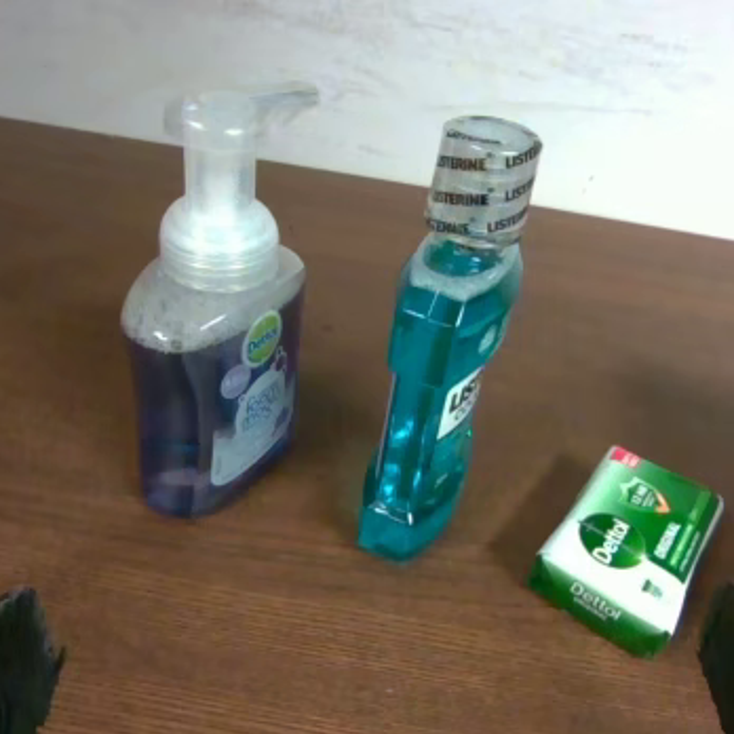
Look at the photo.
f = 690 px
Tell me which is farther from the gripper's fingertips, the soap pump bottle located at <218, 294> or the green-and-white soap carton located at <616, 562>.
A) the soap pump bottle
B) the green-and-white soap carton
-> B) the green-and-white soap carton
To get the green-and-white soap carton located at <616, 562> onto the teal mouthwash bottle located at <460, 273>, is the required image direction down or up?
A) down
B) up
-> B) up
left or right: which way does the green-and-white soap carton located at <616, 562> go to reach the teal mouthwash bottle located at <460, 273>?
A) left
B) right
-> A) left
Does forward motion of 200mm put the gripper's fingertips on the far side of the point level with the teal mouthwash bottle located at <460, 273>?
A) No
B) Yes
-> B) Yes
